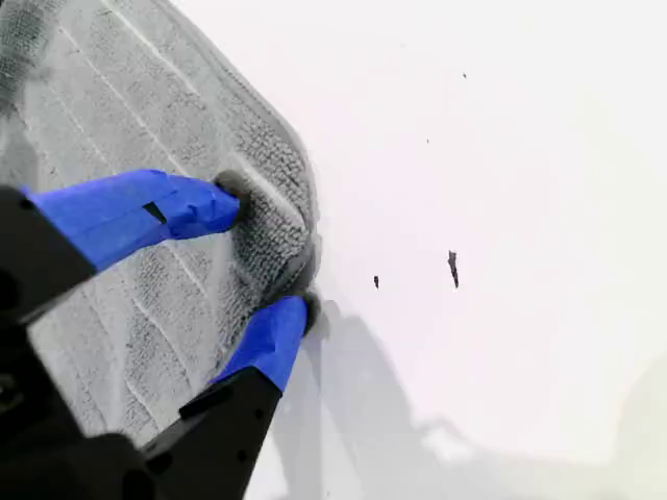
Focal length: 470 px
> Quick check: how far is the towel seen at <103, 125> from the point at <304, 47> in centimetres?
About 8.8 cm
